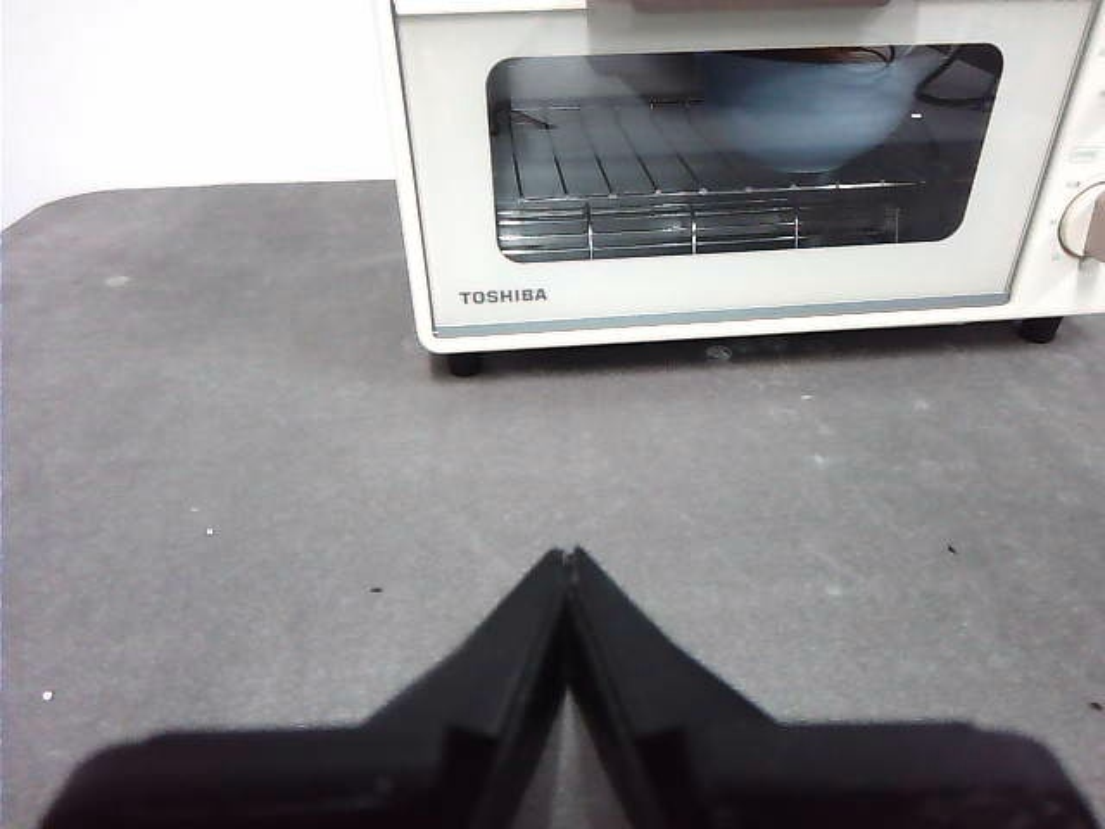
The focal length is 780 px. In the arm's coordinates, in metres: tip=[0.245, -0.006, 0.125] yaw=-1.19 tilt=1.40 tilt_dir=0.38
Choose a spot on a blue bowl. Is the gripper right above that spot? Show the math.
Blue bowl: at (812, 107)
Going straight down, the gripper lands: below the picture
Offset right in the picture ≈ 0.103 m
Offset up in the picture ≈ 0.258 m
Picture right, in the arm's axes = (cos(yaw), sin(yaw)) = (cos(-1.19), sin(-1.19)) = (0.372, -0.928)
Picture up, in the arm's axes = (-sin(yaw), cos(yaw)) = (0.928, 0.372)
Move = offset right · picture right + offset up · picture up = 0.103 · (0.372, -0.928) + 0.258 · (0.928, 0.372) = (0.278, 0.000) m
Goal = tip + move = (0.245, -0.006) + (0.278, 0.000) = (0.523, -0.006) m
Length of the move = √(0.278² + 0.000²) = 0.278 m
Lined up (within 0.02 m)? 0.278 ≥ 0.02, so no
